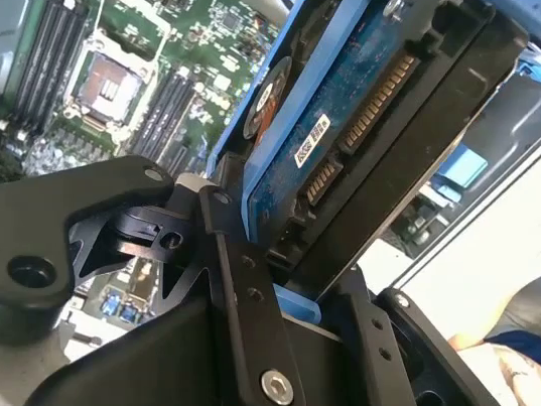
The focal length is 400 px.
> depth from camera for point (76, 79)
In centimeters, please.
about 40.3 cm
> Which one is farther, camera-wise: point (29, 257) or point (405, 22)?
point (405, 22)
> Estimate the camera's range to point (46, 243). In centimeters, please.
about 7.0 cm
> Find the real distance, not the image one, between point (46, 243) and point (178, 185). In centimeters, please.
about 5.3 cm
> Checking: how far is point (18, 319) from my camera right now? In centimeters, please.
about 6.0 cm
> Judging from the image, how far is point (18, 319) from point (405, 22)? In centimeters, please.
about 9.6 cm
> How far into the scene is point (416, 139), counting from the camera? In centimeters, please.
about 9.0 cm
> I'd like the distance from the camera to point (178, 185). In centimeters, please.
about 12.0 cm
